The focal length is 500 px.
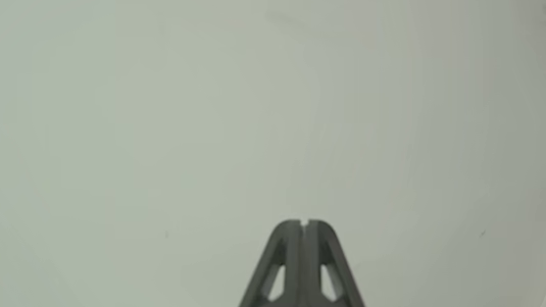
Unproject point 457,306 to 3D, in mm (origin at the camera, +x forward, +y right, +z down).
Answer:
(677, 264, 220)

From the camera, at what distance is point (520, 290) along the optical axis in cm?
66.7

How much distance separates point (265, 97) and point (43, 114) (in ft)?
0.813

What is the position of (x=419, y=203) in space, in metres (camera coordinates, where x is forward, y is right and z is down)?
(0.612, 0.185, 0.063)

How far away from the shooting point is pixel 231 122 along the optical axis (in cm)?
57.5

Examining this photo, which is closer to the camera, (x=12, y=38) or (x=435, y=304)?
(x=12, y=38)

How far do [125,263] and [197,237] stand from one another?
0.346 feet

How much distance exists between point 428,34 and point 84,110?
38.5 cm

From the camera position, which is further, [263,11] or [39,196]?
[39,196]

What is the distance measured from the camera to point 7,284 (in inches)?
26.12

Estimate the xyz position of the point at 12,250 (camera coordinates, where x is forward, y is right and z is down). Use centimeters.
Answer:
(64.3, -33.3, 12.5)

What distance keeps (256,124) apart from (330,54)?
11.4 cm

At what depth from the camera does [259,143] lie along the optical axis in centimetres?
58.4

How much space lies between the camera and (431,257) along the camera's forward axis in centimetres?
64.5

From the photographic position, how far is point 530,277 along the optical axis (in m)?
0.659

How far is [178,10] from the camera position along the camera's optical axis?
1.734 ft

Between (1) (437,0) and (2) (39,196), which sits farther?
(2) (39,196)

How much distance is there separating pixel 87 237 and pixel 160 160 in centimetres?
14.8

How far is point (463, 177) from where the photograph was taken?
59.9 cm

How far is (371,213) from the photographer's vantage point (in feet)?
2.030

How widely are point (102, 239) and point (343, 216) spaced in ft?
1.006
